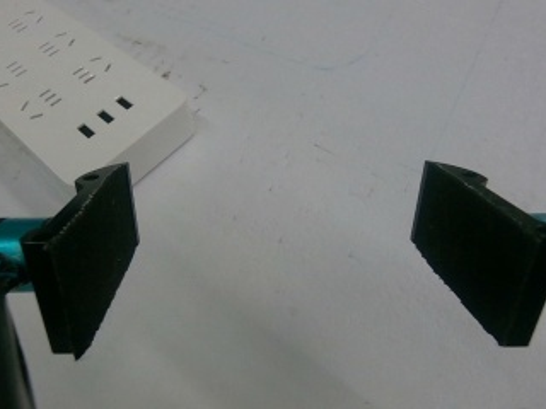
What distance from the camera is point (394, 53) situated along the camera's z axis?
0.272m

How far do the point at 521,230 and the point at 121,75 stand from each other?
0.723 ft

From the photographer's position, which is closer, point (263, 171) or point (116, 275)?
point (116, 275)

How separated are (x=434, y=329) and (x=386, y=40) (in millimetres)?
206

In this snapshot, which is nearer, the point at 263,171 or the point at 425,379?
the point at 425,379

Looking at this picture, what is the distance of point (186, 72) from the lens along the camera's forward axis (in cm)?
26.8

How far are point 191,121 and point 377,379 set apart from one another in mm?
172

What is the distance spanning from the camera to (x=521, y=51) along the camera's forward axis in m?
0.270

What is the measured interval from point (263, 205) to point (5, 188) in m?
0.160

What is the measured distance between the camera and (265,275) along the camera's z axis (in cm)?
19.3

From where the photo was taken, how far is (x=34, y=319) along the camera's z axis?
179 mm

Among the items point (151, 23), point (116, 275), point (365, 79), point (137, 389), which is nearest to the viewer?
point (116, 275)

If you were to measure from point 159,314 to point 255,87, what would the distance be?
16.3cm

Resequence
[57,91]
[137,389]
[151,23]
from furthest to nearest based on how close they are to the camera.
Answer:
[151,23]
[57,91]
[137,389]

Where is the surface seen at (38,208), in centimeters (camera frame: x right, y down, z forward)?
(-13.9, 0.3, 20.9)

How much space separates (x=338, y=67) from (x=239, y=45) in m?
0.077

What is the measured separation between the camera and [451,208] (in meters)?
0.097

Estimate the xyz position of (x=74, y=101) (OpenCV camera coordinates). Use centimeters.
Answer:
(-11.8, -6.1, 21.1)

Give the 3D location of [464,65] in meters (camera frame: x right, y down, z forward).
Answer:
(0.132, -0.096, 0.265)

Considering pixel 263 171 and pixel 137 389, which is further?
pixel 263 171

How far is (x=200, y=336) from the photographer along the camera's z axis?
0.580ft

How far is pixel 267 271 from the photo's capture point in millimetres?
193

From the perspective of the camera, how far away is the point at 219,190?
0.218 metres
